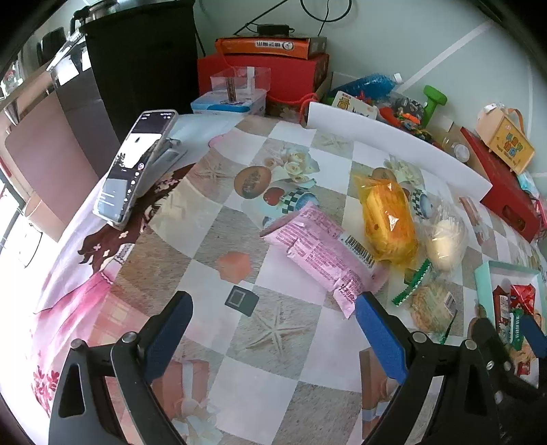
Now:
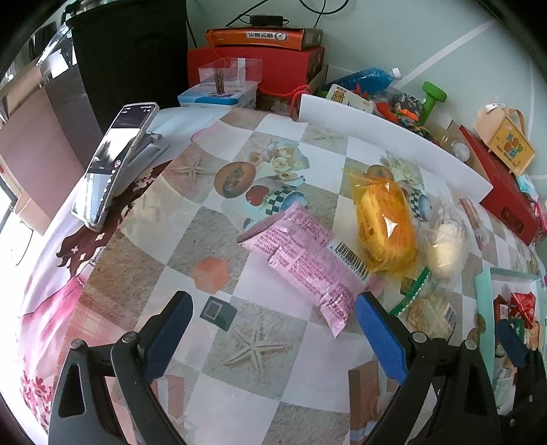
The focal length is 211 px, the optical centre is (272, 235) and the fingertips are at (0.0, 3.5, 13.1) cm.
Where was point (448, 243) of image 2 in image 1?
[446, 237]
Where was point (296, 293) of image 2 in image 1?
[312, 281]
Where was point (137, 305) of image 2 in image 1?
[165, 295]
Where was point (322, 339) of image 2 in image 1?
[335, 322]
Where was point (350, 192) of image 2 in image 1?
[357, 193]
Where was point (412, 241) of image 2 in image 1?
[412, 235]
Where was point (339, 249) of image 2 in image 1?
[349, 241]
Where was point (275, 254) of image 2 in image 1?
[294, 245]
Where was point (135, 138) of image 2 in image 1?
[157, 143]
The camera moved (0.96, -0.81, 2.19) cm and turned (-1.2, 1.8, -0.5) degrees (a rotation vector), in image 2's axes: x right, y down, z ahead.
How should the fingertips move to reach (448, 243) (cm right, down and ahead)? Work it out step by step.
Match in image 1: (446, 237)
Lens distortion: too large to triangulate
Estimated depth ≈ 14.6 cm
Right of the camera ≈ 16.4 cm
Down from the camera ≈ 0.7 cm
Offset = (right, down, depth) - fingertips = (16.4, 0.7, 14.6) - (0.0, 3.5, 13.1) = (16.4, -2.8, 1.5) cm
Would the fingertips close on that exact spot? no
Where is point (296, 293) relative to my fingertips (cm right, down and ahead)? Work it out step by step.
Match in image 1: (312, 281)
Lens distortion: small
Without the rotation = (312, 281) rotated by (1.2, -1.8, 0.5) degrees = (305, 276)
Disparity in y = 276 - 293 = -17 px
Pixels from centre = 276 - 235 = 41 px
Depth = (focal length * move down - pixels from centre * move ahead) / disparity = (211 * (-0.81) - 41 * 2.19) / (-17) = (-170.91 - 89.79) / (-17) = -260.7 / (-17) = 15.3 cm
Right of the camera ≈ 1.8 cm
Down from the camera ≈ 4.4 cm
Offset = (right, down, depth) - fingertips = (1.8, 4.4, 15.3) - (0.0, 3.5, 13.1) = (1.8, 0.9, 2.2) cm
Would the fingertips close on that exact spot? no
